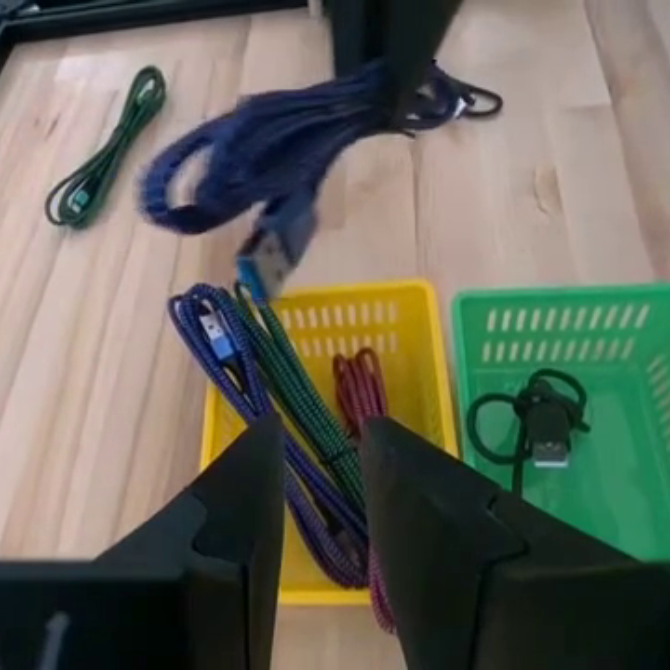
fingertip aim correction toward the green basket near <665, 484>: 17.8 cm to the right / 10.7 cm down
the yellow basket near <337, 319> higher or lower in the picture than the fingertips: higher
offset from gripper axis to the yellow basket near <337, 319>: 2.4 cm to the right / 4.3 cm down
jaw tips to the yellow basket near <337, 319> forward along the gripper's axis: 20.8 cm
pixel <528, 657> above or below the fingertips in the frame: below
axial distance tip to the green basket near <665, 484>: 14.9 cm
